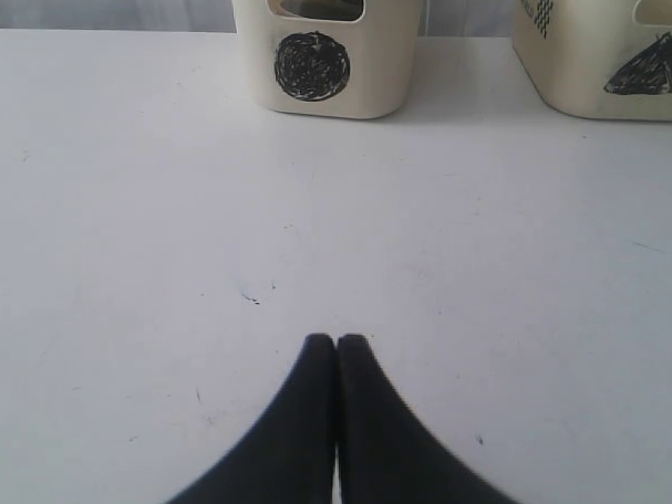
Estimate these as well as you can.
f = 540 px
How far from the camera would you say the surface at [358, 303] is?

Estimated at 32.9 centimeters.

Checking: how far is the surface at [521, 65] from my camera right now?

Its depth is about 60.7 centimeters.

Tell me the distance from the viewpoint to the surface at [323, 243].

Roughly 37.0 centimeters.

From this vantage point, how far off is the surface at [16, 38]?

63.8 centimeters or so.

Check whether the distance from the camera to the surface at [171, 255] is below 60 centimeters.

Yes.

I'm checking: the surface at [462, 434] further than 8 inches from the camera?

Yes.

